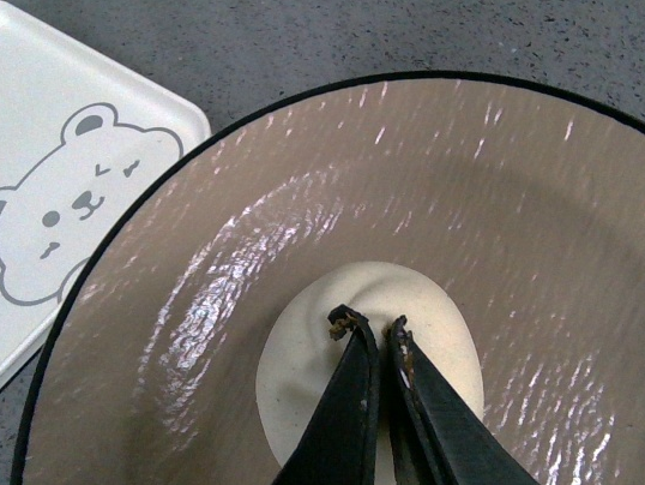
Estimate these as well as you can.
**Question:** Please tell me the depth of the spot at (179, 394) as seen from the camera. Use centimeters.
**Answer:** 16.1

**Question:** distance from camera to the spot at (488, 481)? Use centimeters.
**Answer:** 6.1

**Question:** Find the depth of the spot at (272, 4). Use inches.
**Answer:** 12.0

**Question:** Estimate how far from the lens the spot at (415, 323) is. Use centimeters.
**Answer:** 10.2

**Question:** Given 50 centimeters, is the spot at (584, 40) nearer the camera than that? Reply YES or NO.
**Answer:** YES

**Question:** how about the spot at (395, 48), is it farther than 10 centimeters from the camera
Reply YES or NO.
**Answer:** YES

